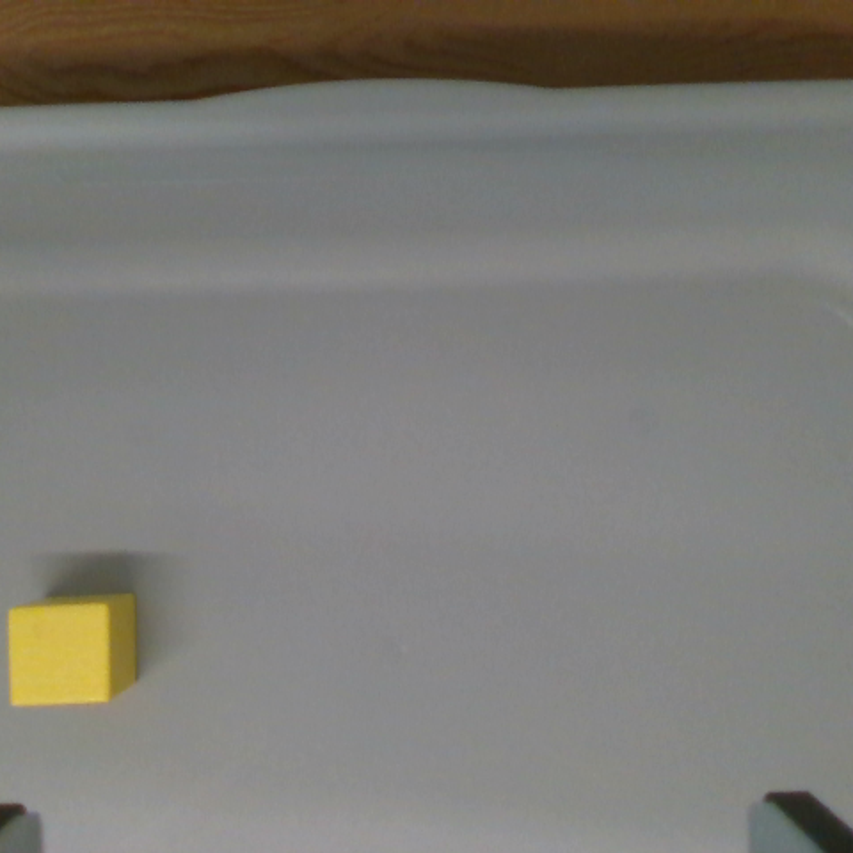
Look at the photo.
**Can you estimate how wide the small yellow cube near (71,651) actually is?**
~0.057 metres

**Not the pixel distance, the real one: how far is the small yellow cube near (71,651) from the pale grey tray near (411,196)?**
~0.255 metres

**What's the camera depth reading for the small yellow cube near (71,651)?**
~0.477 metres

